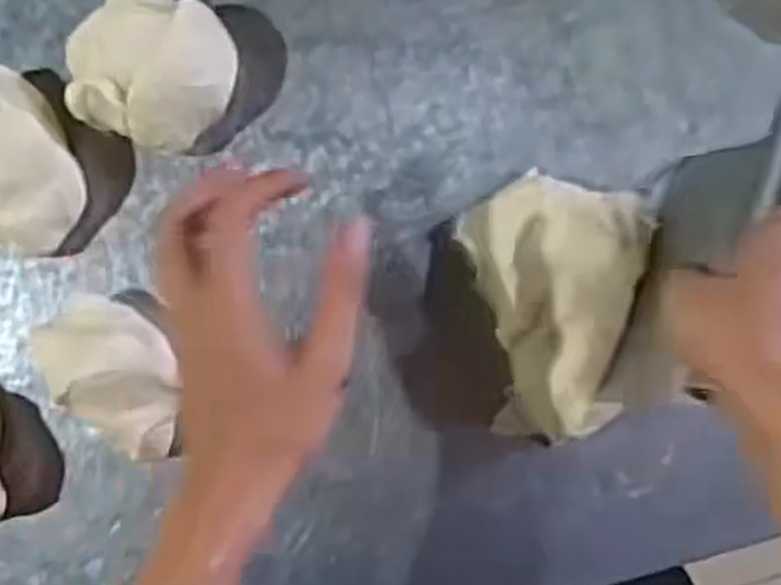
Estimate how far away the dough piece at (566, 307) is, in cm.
53.3
